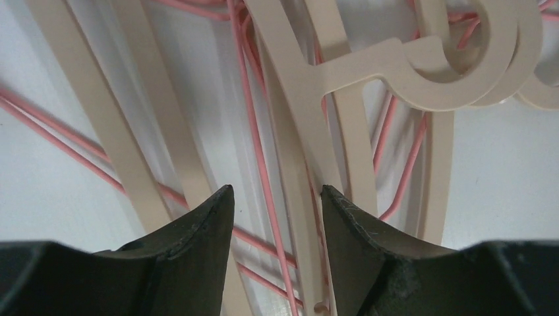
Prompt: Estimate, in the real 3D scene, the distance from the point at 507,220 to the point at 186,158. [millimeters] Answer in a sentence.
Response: The real-world distance between the point at 507,220 and the point at 186,158 is approximately 238 mm.

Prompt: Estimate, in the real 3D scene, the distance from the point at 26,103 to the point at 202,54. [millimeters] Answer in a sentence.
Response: The real-world distance between the point at 26,103 and the point at 202,54 is approximately 108 mm.

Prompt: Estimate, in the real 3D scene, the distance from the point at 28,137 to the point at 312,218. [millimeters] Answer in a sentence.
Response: The real-world distance between the point at 28,137 and the point at 312,218 is approximately 181 mm.

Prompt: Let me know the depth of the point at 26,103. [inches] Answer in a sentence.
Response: Looking through the camera, the point at 26,103 is about 7 in away.

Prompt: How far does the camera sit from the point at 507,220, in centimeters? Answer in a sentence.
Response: From the viewpoint of this photo, the point at 507,220 is 21 cm away.

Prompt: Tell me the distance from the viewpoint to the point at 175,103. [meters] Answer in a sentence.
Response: Along the camera's viewing axis, the point at 175,103 is 0.17 m out.

